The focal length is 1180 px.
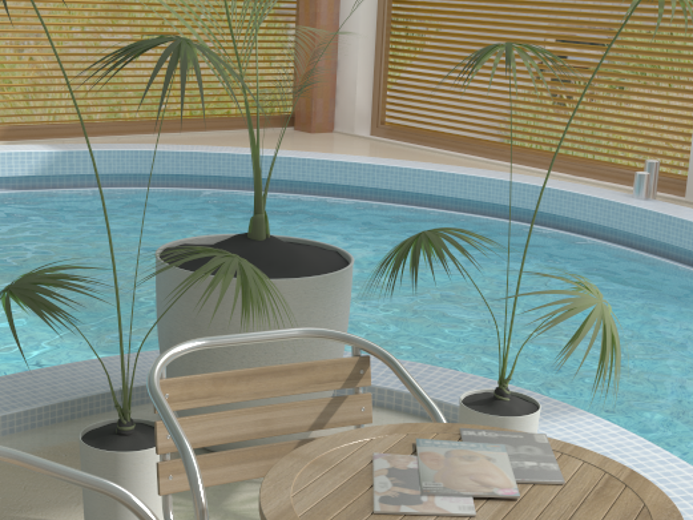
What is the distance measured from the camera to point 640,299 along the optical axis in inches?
285

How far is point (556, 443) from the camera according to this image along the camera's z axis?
2.23m

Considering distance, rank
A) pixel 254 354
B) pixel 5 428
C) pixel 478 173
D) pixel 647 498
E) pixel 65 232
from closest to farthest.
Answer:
pixel 647 498 → pixel 254 354 → pixel 5 428 → pixel 65 232 → pixel 478 173

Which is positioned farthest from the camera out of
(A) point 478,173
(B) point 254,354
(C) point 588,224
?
(A) point 478,173

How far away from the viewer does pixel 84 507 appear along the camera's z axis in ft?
10.5

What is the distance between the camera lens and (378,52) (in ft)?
39.6

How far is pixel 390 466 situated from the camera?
6.80 feet

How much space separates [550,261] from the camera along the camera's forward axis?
8.14 metres

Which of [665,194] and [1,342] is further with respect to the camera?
[665,194]

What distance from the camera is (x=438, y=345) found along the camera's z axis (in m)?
6.11

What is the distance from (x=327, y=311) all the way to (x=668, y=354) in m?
2.97

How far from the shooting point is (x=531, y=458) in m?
2.14

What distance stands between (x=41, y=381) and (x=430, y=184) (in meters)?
5.83

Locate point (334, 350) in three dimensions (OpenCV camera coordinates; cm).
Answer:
(-4, 30, 386)

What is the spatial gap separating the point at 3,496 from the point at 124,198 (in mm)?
6218

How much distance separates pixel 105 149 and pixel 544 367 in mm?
5237

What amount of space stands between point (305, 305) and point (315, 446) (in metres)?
1.56

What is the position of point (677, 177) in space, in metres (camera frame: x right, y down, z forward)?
(2.77, -0.69, 9.85)

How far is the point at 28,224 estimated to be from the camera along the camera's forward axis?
8.45 m

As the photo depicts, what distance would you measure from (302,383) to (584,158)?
26.7 feet

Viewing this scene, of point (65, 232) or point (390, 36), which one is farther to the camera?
point (390, 36)

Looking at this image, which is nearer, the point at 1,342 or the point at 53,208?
the point at 1,342

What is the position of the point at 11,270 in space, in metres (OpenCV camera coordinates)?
(-2.03, 0.06, 7.15)
